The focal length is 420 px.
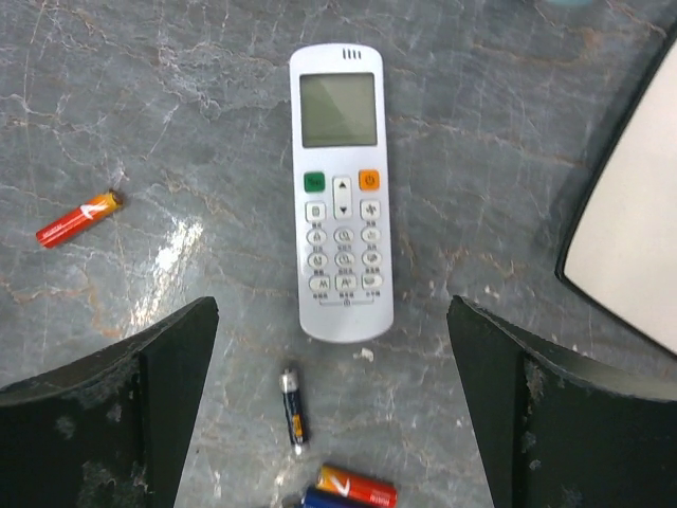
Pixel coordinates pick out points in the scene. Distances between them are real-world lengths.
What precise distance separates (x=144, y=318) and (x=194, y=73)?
13.1 centimetres

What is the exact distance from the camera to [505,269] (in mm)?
227

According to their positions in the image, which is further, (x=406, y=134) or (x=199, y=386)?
(x=406, y=134)

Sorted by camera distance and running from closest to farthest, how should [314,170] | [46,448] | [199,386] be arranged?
1. [46,448]
2. [199,386]
3. [314,170]

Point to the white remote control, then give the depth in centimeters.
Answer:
(339, 191), 19.9 centimeters

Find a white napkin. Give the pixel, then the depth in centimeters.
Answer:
(635, 233), 21.8 centimeters

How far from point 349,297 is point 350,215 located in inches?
1.57

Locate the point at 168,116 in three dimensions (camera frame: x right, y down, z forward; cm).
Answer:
(-8.8, -7.2, 21.5)

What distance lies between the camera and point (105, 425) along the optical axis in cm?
7.8

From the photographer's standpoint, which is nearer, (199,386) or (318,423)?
(199,386)

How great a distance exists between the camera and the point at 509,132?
0.226 metres

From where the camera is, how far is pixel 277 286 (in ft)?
0.721

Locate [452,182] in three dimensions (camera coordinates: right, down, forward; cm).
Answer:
(6.3, -3.9, 22.5)

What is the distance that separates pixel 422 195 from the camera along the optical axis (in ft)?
0.735

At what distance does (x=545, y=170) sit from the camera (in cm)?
22.8

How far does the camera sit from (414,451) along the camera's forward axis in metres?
0.226

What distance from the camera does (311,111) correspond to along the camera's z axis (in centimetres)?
20.4

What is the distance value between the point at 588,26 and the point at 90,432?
28.8cm

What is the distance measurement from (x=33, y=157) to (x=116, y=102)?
2.02 inches
